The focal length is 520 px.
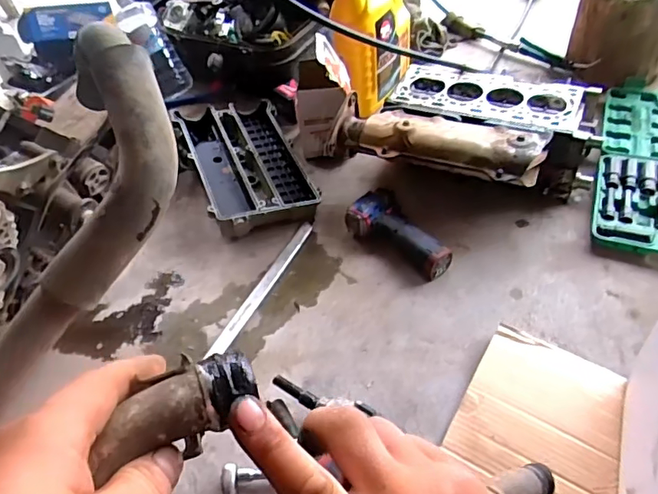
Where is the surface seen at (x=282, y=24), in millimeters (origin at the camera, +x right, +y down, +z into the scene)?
(-112, -536, 1251)

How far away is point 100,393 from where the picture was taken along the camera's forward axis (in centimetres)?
20.9

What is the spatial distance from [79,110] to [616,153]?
3.470 feet

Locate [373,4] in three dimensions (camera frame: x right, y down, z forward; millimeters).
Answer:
(87, -482, 1027)

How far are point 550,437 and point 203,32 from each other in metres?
1.119

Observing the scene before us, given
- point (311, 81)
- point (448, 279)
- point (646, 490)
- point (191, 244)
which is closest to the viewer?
point (646, 490)

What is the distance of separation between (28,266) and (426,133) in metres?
0.648

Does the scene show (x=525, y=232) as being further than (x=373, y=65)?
No

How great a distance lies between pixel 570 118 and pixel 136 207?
91.3 centimetres

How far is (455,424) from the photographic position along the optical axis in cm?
69.6

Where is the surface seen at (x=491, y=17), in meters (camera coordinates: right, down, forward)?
(0.448, -0.635, 1.431)

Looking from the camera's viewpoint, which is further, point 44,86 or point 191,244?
point 44,86

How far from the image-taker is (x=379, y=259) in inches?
35.70

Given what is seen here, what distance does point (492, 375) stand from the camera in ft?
2.393

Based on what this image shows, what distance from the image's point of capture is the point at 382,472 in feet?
0.768

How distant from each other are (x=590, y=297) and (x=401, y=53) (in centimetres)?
65.5

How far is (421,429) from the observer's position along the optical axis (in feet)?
2.321

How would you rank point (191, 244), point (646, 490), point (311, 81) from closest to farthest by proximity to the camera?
point (646, 490)
point (191, 244)
point (311, 81)

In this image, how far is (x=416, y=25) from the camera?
1330mm

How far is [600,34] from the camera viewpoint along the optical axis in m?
1.125

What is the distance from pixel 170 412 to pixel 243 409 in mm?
30

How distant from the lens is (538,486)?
0.468 metres
